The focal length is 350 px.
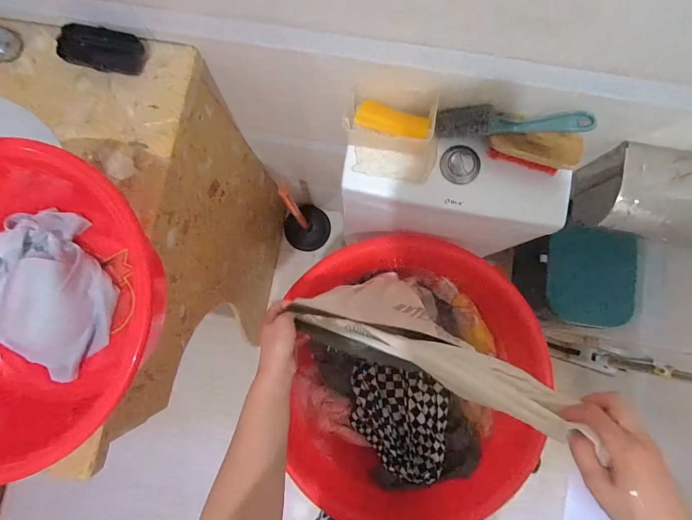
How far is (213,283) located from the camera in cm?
72.3

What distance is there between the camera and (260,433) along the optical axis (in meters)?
0.40

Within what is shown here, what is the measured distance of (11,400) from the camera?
38.8 centimetres

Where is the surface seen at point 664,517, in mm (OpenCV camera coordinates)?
(261, 211, 282)

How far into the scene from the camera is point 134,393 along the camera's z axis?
0.52 m

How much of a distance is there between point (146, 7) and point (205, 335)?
1.11 metres

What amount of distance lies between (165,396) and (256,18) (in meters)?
0.64

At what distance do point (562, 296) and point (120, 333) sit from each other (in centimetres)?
86.0

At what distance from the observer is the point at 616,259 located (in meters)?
0.71

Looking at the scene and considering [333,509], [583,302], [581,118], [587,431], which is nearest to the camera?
[587,431]

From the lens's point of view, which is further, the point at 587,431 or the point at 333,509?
the point at 333,509

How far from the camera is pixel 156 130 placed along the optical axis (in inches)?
18.42

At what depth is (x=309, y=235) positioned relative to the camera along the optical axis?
1.24m

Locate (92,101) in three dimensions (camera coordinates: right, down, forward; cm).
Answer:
(-35.7, -22.3, 48.6)

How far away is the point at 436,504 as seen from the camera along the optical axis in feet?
2.26

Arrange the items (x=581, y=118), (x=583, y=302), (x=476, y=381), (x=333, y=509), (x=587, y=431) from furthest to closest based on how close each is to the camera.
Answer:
(x=583, y=302), (x=333, y=509), (x=581, y=118), (x=476, y=381), (x=587, y=431)

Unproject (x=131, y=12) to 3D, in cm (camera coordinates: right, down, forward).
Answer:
(-29.3, -33.6, 47.0)

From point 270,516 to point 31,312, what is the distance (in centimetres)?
35.5

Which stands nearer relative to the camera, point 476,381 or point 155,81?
point 476,381

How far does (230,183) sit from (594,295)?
824 mm

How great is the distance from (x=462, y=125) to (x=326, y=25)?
27.2cm

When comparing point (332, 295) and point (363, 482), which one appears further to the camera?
point (363, 482)

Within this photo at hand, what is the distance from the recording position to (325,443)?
27.34 inches
